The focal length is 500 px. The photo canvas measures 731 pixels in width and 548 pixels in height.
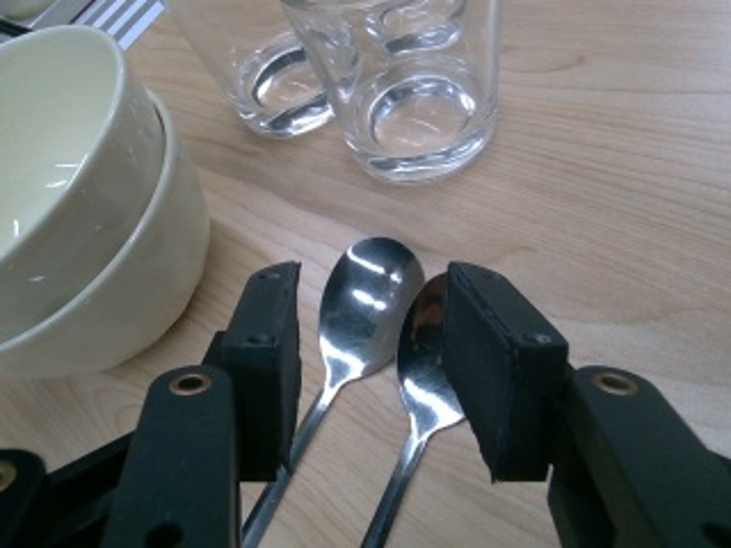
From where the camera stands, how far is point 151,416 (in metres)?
0.062

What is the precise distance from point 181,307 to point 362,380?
0.074 meters

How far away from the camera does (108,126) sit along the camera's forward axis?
13.0 centimetres

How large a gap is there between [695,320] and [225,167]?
201 millimetres

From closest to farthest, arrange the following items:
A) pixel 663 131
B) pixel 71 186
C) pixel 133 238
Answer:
pixel 71 186
pixel 133 238
pixel 663 131

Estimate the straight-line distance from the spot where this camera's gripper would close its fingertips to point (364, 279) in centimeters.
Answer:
5.5

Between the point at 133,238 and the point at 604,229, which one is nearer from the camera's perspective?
the point at 133,238

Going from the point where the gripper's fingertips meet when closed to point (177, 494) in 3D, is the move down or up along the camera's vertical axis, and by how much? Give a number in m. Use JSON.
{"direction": "down", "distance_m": 0.017}

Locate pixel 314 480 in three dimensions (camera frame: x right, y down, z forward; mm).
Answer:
(-17, 67, 161)

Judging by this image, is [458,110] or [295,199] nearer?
[458,110]

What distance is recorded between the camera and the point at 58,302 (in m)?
0.136

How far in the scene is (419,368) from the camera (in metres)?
0.162

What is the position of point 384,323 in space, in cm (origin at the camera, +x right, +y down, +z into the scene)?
(0.6, 1.6, 16.4)

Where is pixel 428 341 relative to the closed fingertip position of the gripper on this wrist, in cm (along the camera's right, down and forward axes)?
(1.9, 1.5, 4.9)

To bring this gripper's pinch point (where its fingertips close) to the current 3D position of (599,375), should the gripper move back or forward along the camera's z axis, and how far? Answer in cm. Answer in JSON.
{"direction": "back", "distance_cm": 3.9}

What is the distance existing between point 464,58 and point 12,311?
0.166 metres

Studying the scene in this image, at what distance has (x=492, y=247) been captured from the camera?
7.30 inches

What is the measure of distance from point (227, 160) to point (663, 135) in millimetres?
187

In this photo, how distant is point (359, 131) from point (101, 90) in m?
0.098

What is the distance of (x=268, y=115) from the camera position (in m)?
0.239

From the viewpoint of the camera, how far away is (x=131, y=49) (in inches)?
12.71

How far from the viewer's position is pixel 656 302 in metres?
0.163

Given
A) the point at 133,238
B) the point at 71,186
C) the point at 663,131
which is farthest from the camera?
the point at 663,131

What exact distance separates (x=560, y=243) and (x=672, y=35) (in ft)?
0.362

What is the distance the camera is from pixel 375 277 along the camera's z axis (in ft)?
0.546

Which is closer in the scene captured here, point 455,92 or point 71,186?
point 71,186

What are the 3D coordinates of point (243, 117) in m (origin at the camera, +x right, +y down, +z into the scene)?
(-0.062, -0.079, 0.247)
